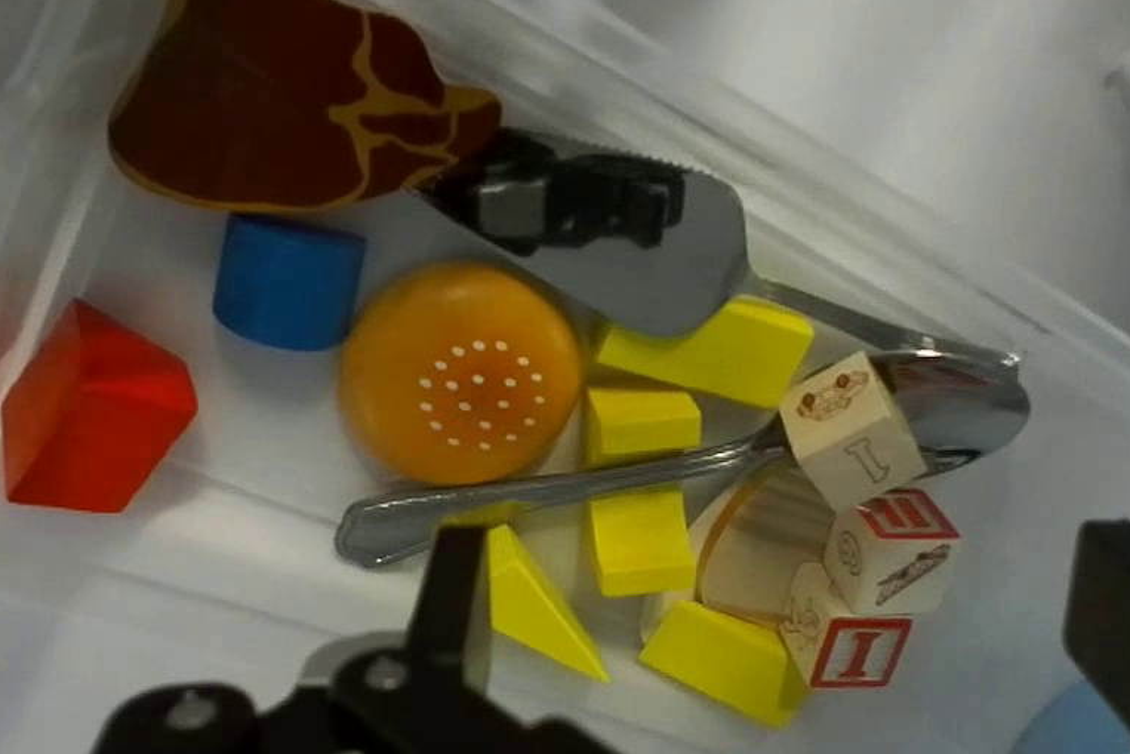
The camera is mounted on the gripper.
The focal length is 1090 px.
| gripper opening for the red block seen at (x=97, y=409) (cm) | 4.3 |
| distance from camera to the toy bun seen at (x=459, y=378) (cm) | 30.6 |
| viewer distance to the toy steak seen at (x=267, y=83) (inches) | 10.2 |
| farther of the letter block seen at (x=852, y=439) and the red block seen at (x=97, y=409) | letter block |
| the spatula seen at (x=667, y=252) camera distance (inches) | 11.9 |
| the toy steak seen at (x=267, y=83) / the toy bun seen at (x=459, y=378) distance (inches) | 3.6 |
